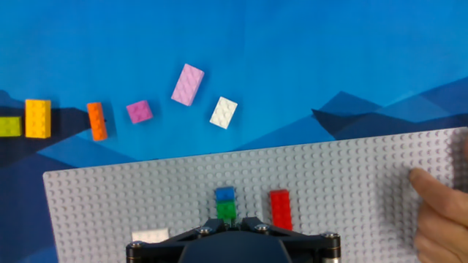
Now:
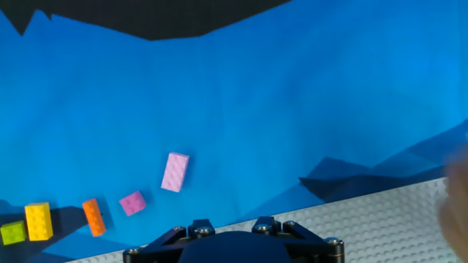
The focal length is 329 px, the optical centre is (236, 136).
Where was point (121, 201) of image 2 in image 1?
[128, 107]
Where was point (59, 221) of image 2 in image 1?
[59, 122]
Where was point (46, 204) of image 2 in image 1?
[48, 101]
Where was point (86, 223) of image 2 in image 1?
[88, 127]
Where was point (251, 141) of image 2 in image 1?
[269, 64]
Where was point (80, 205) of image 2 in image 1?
[84, 107]
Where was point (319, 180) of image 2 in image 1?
[331, 114]
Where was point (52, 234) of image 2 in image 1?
[49, 135]
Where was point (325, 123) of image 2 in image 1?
[346, 56]
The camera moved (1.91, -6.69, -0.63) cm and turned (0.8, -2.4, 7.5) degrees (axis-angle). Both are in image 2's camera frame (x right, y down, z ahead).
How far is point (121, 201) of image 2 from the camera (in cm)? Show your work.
Same point in image 1: (128, 107)
Lens distortion: small
With the camera's turn undone = (128, 107) rotated by (-0.8, 2.4, -7.5) degrees = (141, 125)
Shift in y = 125 − 201 = -76 px
Pixels from centre = 125 − 136 = -11 px
Depth = (focal length × move down − pixels from centre × move ahead) ÷ shift = (329 × (-6.69) − (-11) × (-0.63)) ÷ (-76) = (-2201.01 − 6.93) ÷ (-76) = -2207.94 ÷ (-76) = 29.1 cm
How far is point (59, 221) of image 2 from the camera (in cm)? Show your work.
Same point in image 1: (59, 122)
Lens distortion: small
With the camera's turn undone = (59, 122) rotated by (-0.8, 2.4, -7.5) degrees = (76, 149)
Shift in y = 149 − 221 = -72 px
Pixels from centre = 149 − 136 = 13 px
Depth = (focal length × move down − pixels from centre × move ahead) ÷ shift = (329 × (-6.69) − 13 × (-0.63)) ÷ (-72) = (-2201.01 − (-8.19)) ÷ (-72) = -2192.82 ÷ (-72) = 30.5 cm
